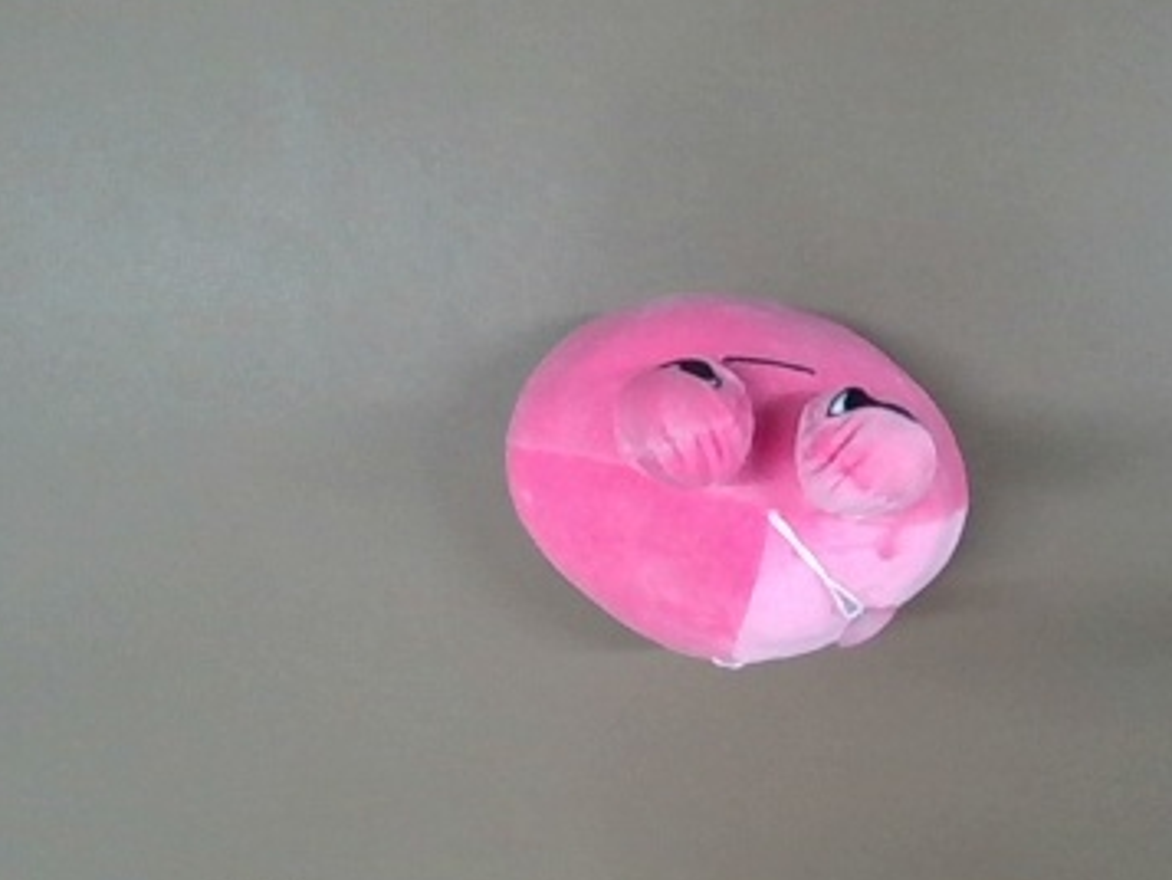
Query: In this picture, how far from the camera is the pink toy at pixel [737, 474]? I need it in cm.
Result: I'd say 45.9 cm.
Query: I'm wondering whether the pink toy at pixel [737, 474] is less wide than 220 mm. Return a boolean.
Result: True
